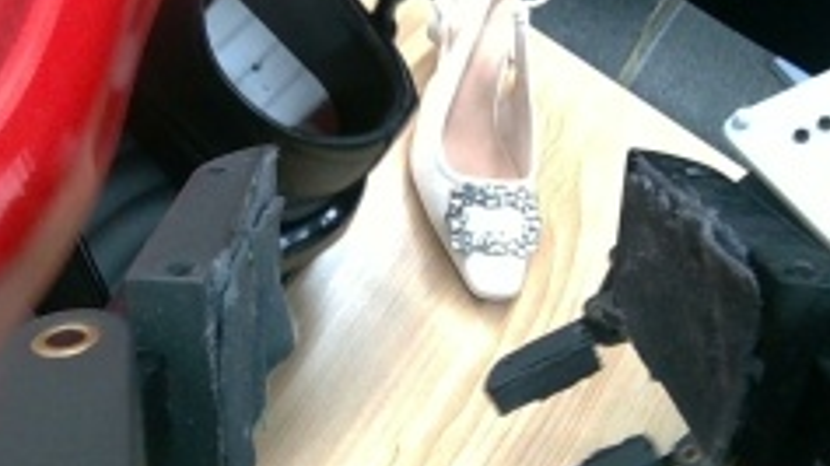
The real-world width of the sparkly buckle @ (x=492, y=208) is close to 5.5 centimeters.
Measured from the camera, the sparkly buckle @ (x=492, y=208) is 44.9 centimeters away.
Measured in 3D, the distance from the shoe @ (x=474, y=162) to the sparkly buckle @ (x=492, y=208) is 4.6 centimeters.
